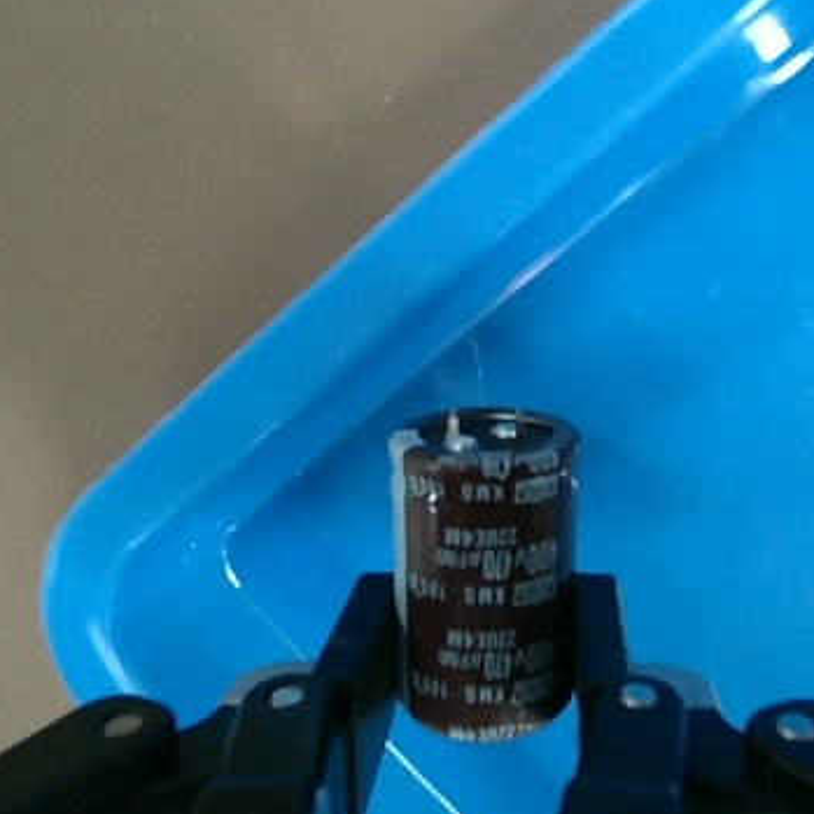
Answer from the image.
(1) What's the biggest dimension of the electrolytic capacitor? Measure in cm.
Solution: 5.1
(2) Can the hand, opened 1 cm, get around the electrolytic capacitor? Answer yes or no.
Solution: no
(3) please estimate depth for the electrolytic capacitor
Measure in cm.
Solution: 13.0
